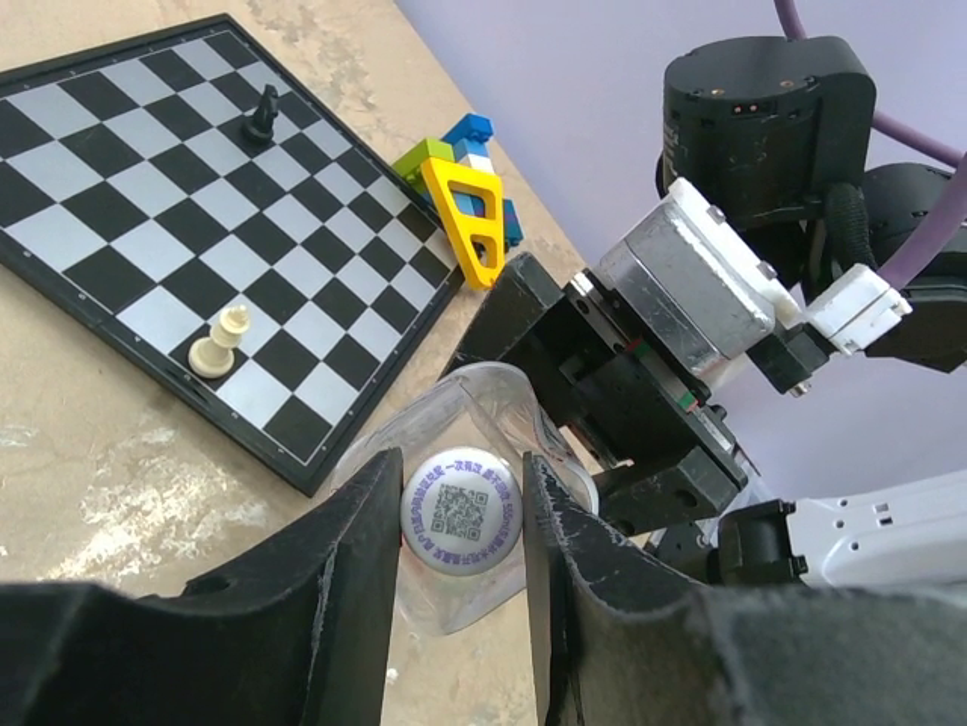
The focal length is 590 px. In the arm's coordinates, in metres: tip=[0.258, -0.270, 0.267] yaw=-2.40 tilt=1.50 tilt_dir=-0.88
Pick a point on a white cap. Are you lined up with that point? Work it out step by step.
White cap: pixel (461, 513)
Where the gripper would land if it went straight down: (460, 465)
Offset right in the picture ≈ -0.002 m
Offset up in the picture ≈ -0.014 m
Picture right, in the arm's axes = (cos(yaw), sin(yaw)) = (cos(-2.40), sin(-2.40)) = (-0.737, -0.675)
Picture up, in the arm's axes = (-sin(yaw), cos(yaw)) = (0.675, -0.737)
Move = offset right × picture right + offset up × picture up = -0.002 × (-0.737, -0.675) + (-0.014) × (0.675, -0.737) = (-0.008, 0.012) m
Goal = tip + move = (0.258, -0.270) + (-0.008, 0.012) = (0.250, -0.258) m
Length of the move = √((-0.008)² + 0.012²) = 0.014 m
Lined up (within 0.02 m)? 0.014 < 0.02, so yes
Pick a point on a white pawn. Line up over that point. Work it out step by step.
White pawn: pixel (213, 354)
Where the gripper would land if it went straight down: (460, 465)
Offset right in the picture ≈ -0.045 m
Offset up in the picture ≈ 0.147 m
Picture right, in the arm's axes = (cos(yaw), sin(yaw)) = (cos(-2.40), sin(-2.40)) = (-0.737, -0.675)
Picture up, in the arm's axes = (-sin(yaw), cos(yaw)) = (0.675, -0.737)
Move = offset right × picture right + offset up × picture up = -0.045 × (-0.737, -0.675) + 0.147 × (0.675, -0.737) = (0.132, -0.078) m
Goal = tip + move = (0.258, -0.270) + (0.132, -0.078) = (0.390, -0.348) m
Length of the move = √(0.132² + (-0.078)²) = 0.153 m
Already lined up (within 0.02 m)? 0.153 ≥ 0.02, so no
